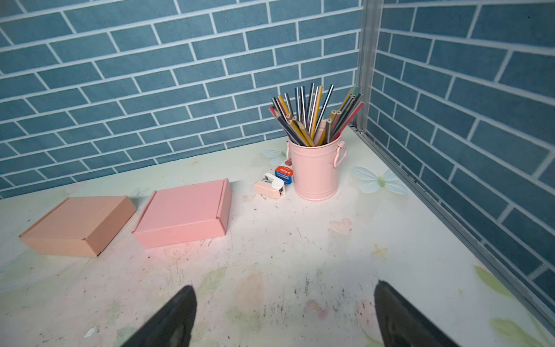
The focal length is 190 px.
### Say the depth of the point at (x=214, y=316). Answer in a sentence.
The point at (x=214, y=316) lies at roughly 26.4 cm from the camera.

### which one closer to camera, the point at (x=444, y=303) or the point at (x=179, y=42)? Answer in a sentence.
When the point at (x=444, y=303) and the point at (x=179, y=42) are compared by distance to the camera, the closer is the point at (x=444, y=303).

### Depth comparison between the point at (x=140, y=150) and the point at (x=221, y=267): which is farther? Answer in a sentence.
Measured from the camera, the farther of the point at (x=140, y=150) and the point at (x=221, y=267) is the point at (x=140, y=150).

